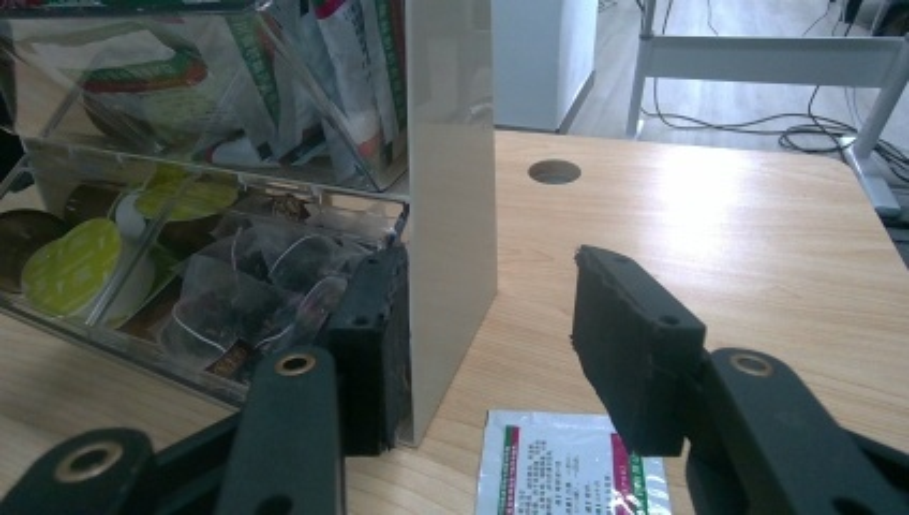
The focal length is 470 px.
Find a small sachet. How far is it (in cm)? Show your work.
Location: (562, 468)
Edges: (481, 462), (661, 462)
Size in pixels = 661 - 481 = 180 px
Real size ≈ 8.4 cm
Depth = focal length * real size / size in pixels = 470 * 8.4 / 180 = 21.9 cm
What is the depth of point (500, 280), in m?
0.330
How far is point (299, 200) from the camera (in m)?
0.254
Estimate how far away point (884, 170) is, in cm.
153.1
